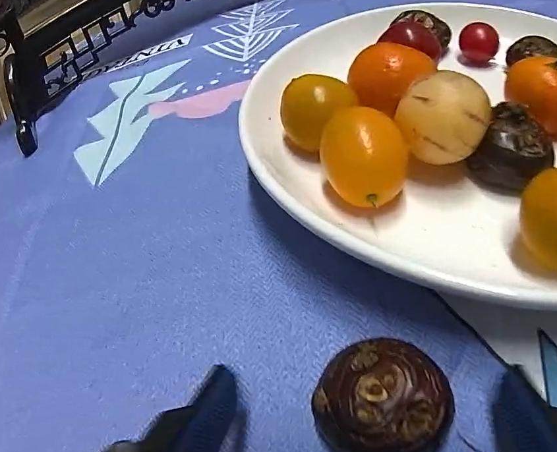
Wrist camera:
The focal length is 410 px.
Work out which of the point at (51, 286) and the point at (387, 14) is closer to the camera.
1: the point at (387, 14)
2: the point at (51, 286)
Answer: 2: the point at (51, 286)
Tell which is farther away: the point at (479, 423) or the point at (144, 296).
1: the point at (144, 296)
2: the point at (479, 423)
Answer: 1: the point at (144, 296)
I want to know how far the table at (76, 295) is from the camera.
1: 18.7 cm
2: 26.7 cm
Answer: 1: 18.7 cm
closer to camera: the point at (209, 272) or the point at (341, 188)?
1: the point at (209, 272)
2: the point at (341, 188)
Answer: 2: the point at (341, 188)
